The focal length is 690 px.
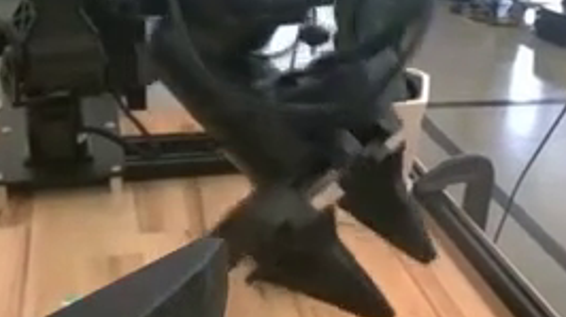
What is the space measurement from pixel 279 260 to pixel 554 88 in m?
3.384

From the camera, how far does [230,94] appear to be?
39.1 cm

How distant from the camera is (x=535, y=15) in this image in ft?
14.039

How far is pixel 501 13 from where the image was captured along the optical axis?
442.9 centimetres

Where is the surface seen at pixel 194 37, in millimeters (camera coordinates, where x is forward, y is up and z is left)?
(377, 65, 45)

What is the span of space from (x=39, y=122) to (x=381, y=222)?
41.1 cm

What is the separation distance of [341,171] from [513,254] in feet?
6.041

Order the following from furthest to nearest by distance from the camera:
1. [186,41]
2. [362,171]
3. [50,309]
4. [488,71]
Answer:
[488,71] → [50,309] → [362,171] → [186,41]

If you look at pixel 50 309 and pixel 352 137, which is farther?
pixel 50 309

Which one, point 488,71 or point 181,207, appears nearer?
point 181,207

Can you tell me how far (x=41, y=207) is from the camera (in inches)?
27.43

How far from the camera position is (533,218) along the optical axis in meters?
2.292

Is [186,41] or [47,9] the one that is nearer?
[186,41]

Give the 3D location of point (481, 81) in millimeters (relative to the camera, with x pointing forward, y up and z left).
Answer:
(3425, 393, -1024)

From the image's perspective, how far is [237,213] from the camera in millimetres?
339

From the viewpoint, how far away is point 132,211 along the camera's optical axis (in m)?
0.700

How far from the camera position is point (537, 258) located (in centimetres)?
207.6

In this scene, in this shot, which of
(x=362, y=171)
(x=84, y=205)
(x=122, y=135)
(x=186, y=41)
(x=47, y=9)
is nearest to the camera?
(x=186, y=41)

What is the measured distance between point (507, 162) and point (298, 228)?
2480 millimetres

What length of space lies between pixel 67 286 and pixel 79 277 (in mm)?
13

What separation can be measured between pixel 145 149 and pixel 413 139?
0.297m

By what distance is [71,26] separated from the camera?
659 mm

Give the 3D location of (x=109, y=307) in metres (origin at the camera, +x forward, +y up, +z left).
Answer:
(0.082, -0.017, 0.019)
